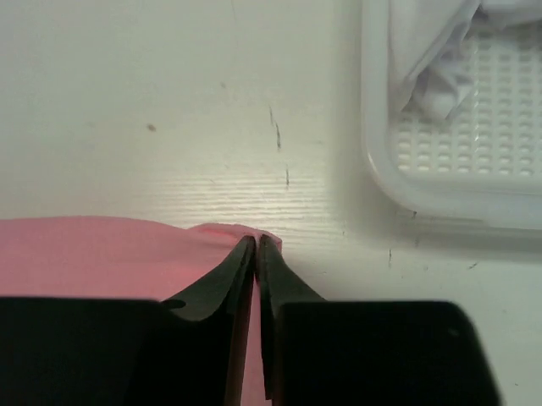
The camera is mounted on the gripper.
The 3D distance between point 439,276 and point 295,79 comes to 0.20 m.
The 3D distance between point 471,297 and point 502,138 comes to 0.13 m.
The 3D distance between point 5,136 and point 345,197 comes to 0.31 m.
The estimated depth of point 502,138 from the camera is 0.26 m.
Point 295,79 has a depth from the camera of 0.28 m.
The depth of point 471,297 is 0.25 m.
